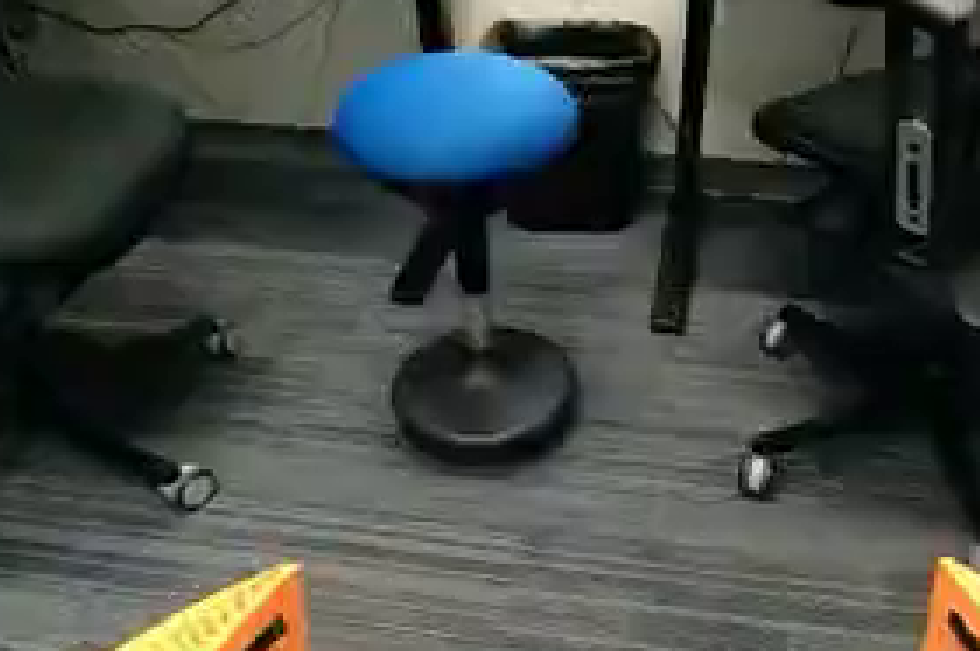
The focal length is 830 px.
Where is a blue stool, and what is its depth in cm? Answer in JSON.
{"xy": [442, 124], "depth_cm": 101.8}
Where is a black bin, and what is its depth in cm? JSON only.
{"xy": [589, 187], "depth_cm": 188.6}
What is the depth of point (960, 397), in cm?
137.8
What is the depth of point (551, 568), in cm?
122.9
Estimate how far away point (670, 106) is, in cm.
196.9
